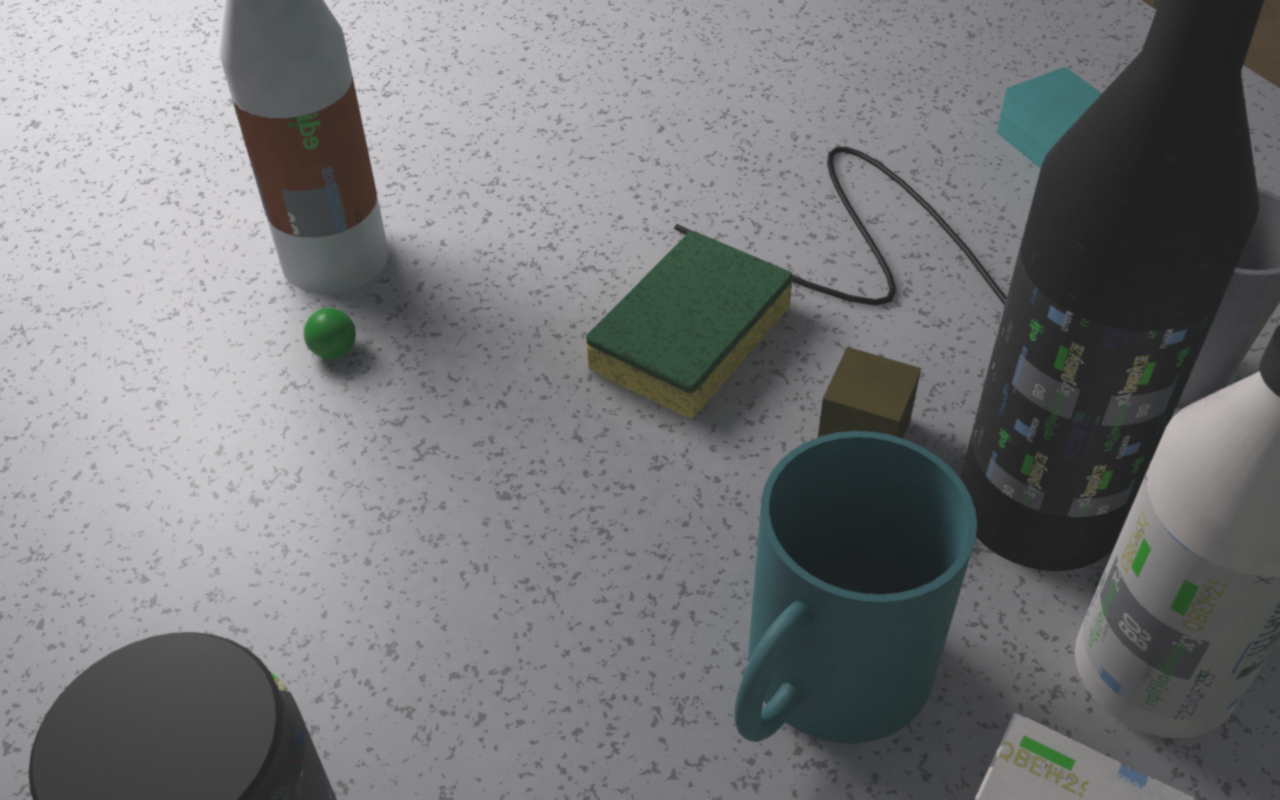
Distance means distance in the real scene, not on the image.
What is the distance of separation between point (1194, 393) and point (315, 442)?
1.413 ft

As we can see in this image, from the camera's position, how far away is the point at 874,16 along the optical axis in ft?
2.928

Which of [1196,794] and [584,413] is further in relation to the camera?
[584,413]

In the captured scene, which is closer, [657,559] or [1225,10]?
[1225,10]

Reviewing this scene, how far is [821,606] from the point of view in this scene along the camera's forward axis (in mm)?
462

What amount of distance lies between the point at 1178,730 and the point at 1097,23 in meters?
0.538

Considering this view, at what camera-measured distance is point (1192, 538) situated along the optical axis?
44.7cm

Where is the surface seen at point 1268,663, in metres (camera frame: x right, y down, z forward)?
(0.264, 0.111, 0.548)

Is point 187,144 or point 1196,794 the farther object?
point 187,144

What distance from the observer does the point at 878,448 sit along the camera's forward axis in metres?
0.505

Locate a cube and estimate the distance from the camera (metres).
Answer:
[869,395], 0.605 metres

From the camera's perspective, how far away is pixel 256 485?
0.622 metres

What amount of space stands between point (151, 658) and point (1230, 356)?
0.488 m

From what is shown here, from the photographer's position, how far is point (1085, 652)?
0.538 metres

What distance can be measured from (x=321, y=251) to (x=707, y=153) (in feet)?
0.799

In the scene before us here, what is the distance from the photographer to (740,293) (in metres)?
0.671

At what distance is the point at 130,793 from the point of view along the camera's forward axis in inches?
16.16

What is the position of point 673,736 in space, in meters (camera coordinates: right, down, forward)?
(0.014, 0.137, 0.530)
